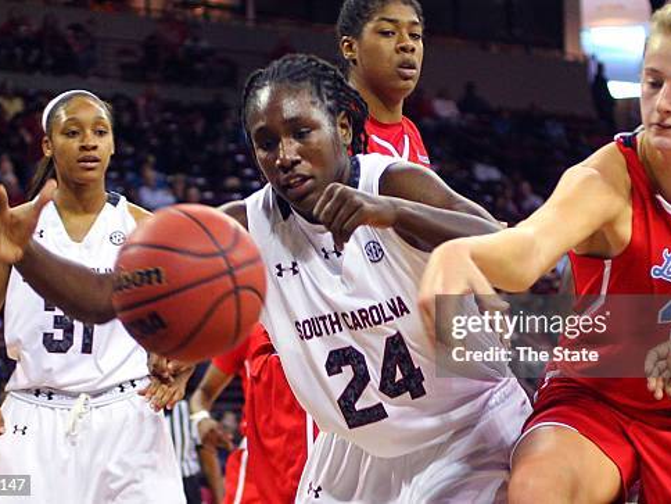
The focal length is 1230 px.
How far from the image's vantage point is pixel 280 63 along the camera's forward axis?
3.60m

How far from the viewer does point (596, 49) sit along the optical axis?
20265 mm

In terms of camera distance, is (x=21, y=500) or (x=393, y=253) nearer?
(x=393, y=253)

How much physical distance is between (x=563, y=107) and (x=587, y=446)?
1901 centimetres

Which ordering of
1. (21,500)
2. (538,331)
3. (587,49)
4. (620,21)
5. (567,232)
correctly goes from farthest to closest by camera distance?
(587,49) > (620,21) > (538,331) > (21,500) > (567,232)

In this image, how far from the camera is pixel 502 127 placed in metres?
19.7

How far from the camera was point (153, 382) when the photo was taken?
14.4 ft

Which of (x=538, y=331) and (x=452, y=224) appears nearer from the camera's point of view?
(x=452, y=224)

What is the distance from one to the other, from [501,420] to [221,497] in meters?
4.65

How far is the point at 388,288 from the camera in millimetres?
3447

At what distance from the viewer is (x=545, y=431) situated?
10.9 ft

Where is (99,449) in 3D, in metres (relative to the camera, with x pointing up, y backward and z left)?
(-0.74, -4.66, 0.89)

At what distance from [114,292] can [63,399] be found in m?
1.70

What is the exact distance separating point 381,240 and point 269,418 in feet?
4.86

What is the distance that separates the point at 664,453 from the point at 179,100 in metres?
14.6

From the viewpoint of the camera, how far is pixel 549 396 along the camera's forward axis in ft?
11.6

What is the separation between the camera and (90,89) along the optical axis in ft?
55.4

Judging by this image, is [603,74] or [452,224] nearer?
[452,224]

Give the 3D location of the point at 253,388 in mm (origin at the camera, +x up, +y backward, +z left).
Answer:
(-534, -4847, 324)

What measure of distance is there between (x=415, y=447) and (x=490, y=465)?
0.22 m

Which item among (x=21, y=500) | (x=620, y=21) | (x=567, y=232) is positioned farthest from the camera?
(x=620, y=21)

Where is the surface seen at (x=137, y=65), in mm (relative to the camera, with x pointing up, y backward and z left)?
(2588, -17212, 2752)

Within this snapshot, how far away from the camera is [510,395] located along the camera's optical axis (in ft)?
12.1
